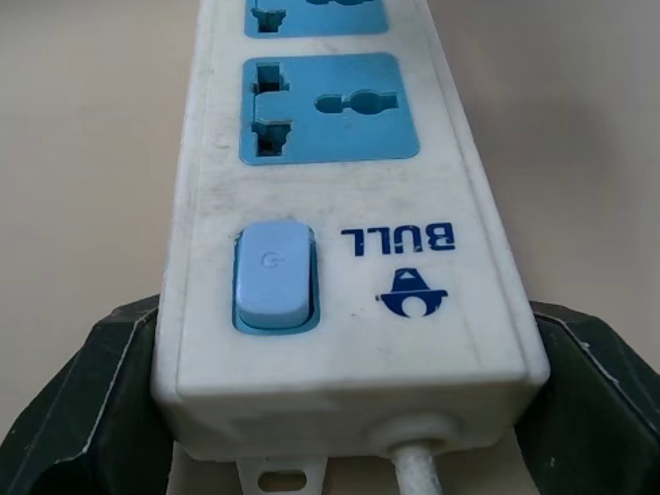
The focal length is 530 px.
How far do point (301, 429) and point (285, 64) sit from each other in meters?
0.072

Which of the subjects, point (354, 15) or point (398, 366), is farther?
point (354, 15)

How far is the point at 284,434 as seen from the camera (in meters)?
0.077

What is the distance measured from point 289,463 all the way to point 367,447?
1.4cm

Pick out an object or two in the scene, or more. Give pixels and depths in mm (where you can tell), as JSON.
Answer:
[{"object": "blue switch", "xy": [273, 275], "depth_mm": 75}, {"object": "thin white cord", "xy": [421, 484]}]

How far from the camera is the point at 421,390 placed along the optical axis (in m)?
0.071

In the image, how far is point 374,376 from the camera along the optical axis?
2.74 inches

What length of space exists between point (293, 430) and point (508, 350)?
0.104ft

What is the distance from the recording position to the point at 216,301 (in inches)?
2.97

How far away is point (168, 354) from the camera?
70 millimetres

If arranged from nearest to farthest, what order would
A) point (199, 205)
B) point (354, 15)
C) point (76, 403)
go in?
1. point (76, 403)
2. point (199, 205)
3. point (354, 15)

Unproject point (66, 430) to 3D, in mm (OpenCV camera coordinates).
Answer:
(-30, 21, 58)

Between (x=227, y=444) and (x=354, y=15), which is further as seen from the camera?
(x=354, y=15)

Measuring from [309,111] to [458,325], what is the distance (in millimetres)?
49

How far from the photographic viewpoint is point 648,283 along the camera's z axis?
0.114m

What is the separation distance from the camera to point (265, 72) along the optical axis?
0.357ft

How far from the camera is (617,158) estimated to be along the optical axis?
13.6 centimetres

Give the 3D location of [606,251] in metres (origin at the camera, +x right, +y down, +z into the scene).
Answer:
(0.059, 0.001, 0.118)
